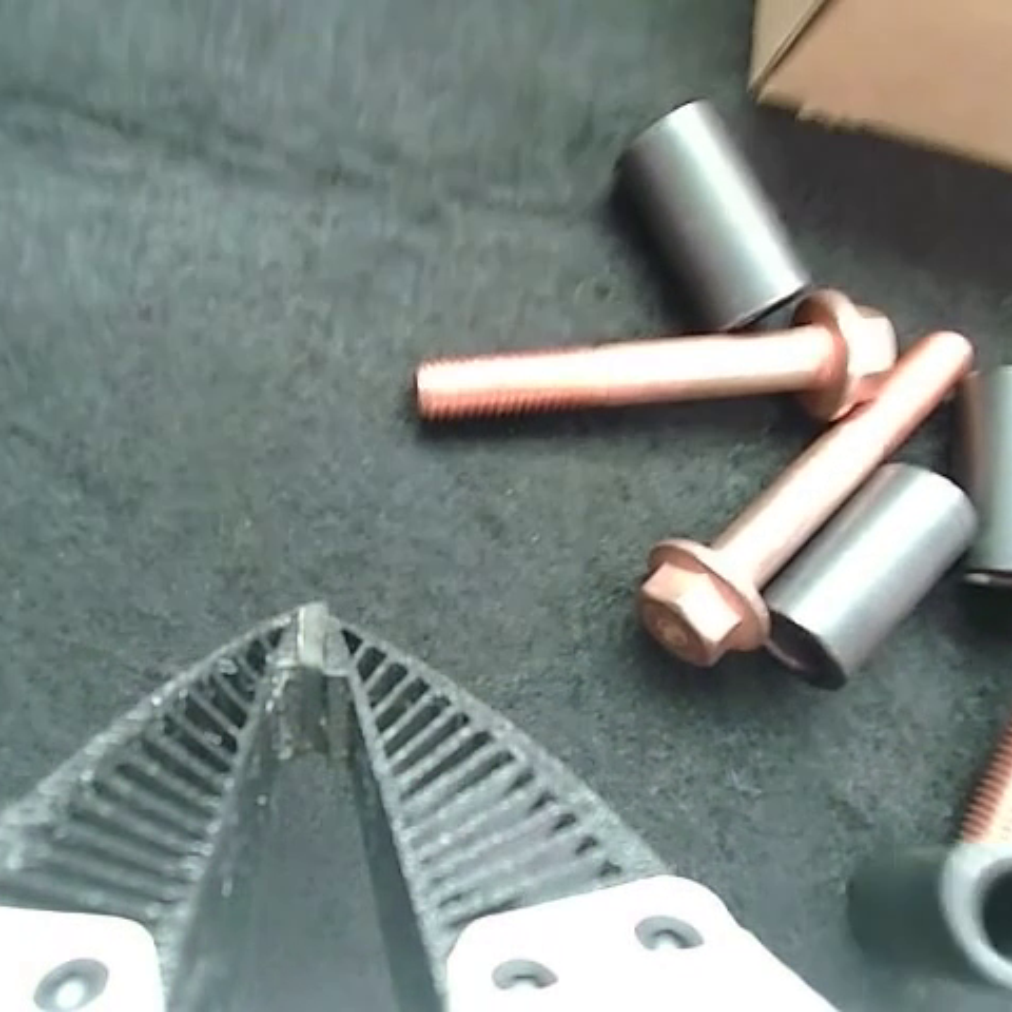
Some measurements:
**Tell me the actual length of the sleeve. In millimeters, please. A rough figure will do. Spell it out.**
thirty-six millimetres

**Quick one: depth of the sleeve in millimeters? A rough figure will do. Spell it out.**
one hundred fifty-three millimetres

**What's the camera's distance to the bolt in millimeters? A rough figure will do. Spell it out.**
one hundred fifty-one millimetres

